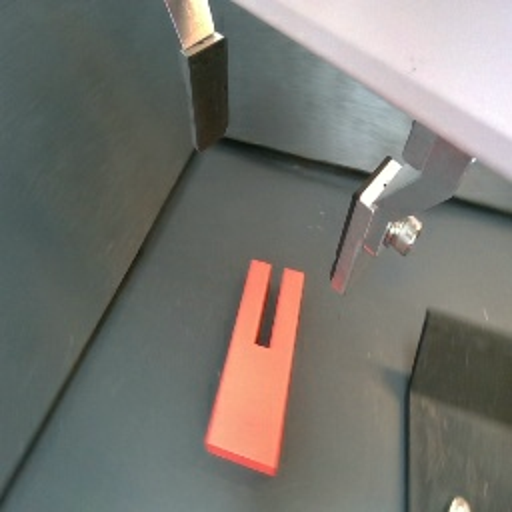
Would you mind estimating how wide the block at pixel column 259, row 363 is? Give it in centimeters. around 4.0cm
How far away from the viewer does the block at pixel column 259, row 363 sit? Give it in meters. around 0.193m
